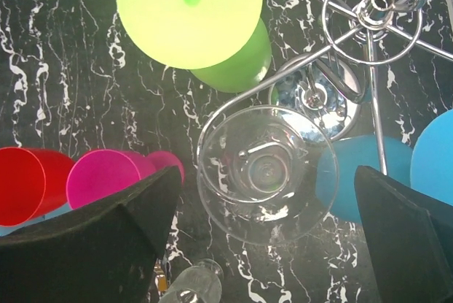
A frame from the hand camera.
Q1. With fingertips that can travel 20 centimeters in a straight line, would the gripper fail to reach the red cup at (x=20, y=179)?
(A) No (B) Yes
A1. B

Q2. Horizontally in the photo, is the path from the pink cup at (x=108, y=169) to the red cup at (x=20, y=179) to the right or to the left?
(A) right (B) left
A2. B

Q3. Say the robot moves its gripper 5 centimeters forward in the direction it's pointing. Would the fingertips end up past where they'd be level with the pink cup at (x=108, y=169)?
(A) Yes (B) No
A3. B

